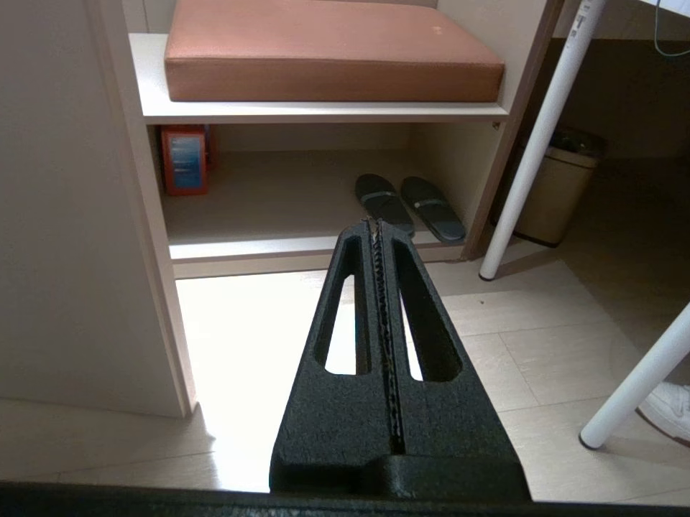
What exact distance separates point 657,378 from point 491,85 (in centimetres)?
66.2

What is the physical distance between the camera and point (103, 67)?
0.452m

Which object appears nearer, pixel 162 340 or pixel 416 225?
pixel 162 340

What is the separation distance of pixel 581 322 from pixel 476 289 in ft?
0.841

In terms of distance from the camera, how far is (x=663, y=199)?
1.615 metres

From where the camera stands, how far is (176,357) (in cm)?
74.5

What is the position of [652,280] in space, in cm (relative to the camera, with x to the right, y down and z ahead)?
(83.7, 6.0, 129.2)

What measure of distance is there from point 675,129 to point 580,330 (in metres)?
1.201

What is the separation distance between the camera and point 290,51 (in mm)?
916

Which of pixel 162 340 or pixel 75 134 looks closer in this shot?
pixel 75 134

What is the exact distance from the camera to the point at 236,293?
1120 mm

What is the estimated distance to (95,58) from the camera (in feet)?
1.464

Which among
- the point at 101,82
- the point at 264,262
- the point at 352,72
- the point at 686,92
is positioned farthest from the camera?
the point at 686,92

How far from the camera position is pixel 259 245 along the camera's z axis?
116.9 centimetres

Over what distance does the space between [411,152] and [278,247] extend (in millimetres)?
604

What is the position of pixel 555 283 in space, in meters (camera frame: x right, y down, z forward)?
(0.557, 0.066, 1.254)

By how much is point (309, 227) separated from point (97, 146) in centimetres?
75.1

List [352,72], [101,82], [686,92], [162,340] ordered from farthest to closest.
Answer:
1. [686,92]
2. [352,72]
3. [162,340]
4. [101,82]

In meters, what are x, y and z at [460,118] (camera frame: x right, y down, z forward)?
(0.247, -0.301, 1.013)

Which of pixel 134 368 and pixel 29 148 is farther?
pixel 134 368

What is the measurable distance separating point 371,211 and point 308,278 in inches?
10.09

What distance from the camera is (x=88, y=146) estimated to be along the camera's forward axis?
503 millimetres

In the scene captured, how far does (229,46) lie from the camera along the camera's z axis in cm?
90.5
